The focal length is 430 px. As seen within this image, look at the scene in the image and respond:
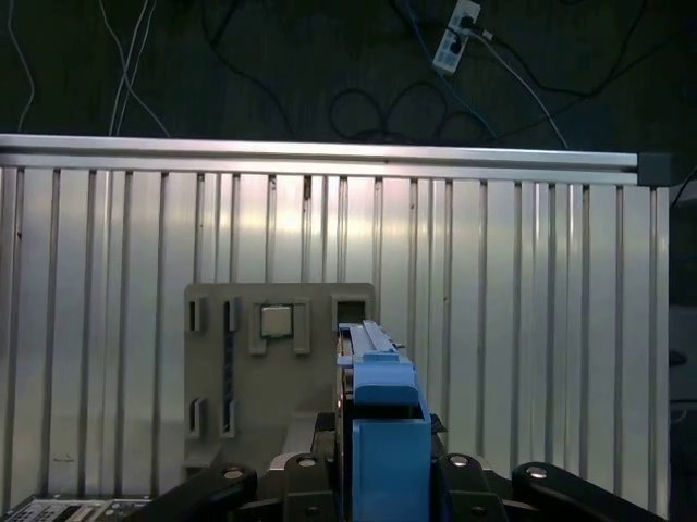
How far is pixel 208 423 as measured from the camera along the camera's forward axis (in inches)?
18.25

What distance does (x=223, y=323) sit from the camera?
443mm

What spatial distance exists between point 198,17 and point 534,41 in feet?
3.473

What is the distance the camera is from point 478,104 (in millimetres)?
1343

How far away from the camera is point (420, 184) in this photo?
19.24 inches

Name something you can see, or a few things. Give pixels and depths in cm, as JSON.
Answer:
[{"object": "grey fixture", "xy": [278, 359], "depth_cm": 46.9}, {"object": "disk", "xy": [376, 424], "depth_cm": 11.6}]

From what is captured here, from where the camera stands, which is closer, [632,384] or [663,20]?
[632,384]

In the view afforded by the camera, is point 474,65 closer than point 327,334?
No

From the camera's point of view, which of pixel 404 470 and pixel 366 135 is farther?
pixel 366 135

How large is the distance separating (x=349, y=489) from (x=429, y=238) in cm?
39.5

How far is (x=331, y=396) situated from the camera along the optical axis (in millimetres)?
469

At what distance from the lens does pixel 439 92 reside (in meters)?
1.340

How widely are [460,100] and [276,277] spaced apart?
1.102m

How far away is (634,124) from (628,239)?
112.7 centimetres

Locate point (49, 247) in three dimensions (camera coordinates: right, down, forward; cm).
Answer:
(-33.0, -2.2, 47.3)

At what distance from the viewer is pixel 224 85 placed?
1328mm

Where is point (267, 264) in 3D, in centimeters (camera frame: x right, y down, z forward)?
(-8.8, -0.3, 48.2)

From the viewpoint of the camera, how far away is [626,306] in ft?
1.607
